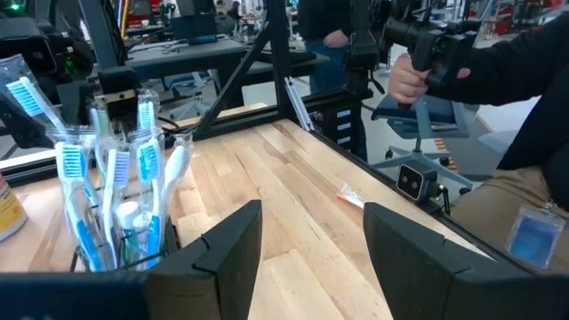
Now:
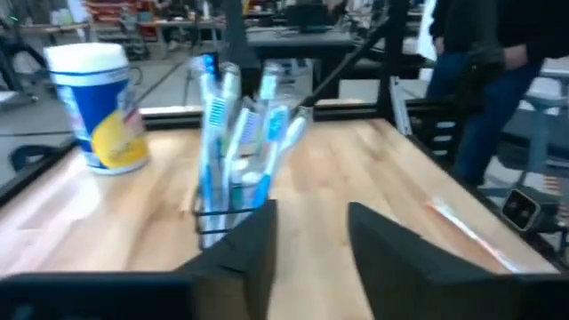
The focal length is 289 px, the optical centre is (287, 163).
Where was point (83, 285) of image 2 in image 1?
on the gripper
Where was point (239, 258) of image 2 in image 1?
on the gripper
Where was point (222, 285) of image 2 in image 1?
on the gripper
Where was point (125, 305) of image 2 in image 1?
on the gripper
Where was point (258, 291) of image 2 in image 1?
on the gripper
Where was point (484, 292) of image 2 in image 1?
on the gripper
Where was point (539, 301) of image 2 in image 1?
on the gripper
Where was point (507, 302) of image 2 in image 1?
on the gripper
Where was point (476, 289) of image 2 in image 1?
on the gripper
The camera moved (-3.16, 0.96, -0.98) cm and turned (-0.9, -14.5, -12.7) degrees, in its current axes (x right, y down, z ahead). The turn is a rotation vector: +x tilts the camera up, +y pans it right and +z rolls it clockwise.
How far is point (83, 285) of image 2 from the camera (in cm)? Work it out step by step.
Match in image 1: it moves with the camera, so can't triangulate
Depth ≈ 3.5 cm
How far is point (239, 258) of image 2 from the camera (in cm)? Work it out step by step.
Match in image 1: it moves with the camera, so can't triangulate
Depth ≈ 6.3 cm
